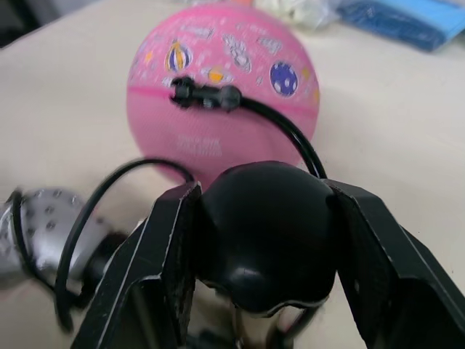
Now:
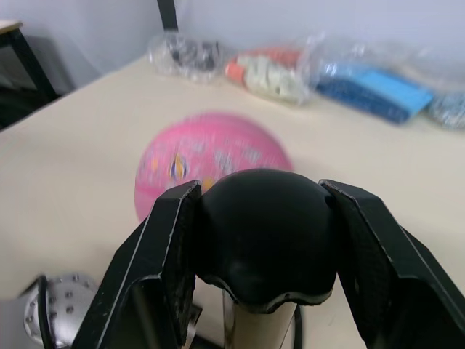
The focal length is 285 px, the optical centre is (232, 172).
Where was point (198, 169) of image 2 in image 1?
[204, 56]
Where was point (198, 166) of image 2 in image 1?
[204, 53]
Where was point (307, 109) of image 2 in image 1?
[325, 35]
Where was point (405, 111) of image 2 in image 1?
[441, 33]
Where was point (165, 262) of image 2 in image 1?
on the gripper
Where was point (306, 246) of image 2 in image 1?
on the gripper
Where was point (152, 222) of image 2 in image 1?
on the gripper
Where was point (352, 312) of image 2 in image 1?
on the gripper
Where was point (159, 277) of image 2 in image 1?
on the gripper
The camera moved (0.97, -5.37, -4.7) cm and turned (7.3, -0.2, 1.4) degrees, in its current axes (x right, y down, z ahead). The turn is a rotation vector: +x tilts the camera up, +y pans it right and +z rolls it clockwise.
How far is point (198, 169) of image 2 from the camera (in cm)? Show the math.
Match in image 1: (204, 56)
Lens distortion: small
Without the rotation = (204, 56) rotated by (-7.3, 0.2, -1.4) degrees = (204, 97)
Shift in y = 97 − 169 = -72 px
Pixels from centre = 97 − 172 = -75 px
Depth = (focal length × move down − pixels from centre × move ahead) / shift = (285 × (-5.37) − (-75) × (-4.7)) / (-72) = (-1530.45 − 352.5) / (-72) = -1882.95 / (-72) = 26.2 cm
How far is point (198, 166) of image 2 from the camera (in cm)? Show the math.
Match in image 1: (204, 53)
Lens distortion: small
Without the rotation = (204, 53) rotated by (-7.3, 0.2, -1.4) degrees = (204, 94)
Shift in y = 94 − 166 = -72 px
Pixels from centre = 94 − 172 = -78 px
Depth = (focal length × move down − pixels from centre × move ahead) / shift = (285 × (-5.37) − (-78) × (-4.7)) / (-72) = (-1530.45 − 366.6) / (-72) = -1897.05 / (-72) = 26.3 cm
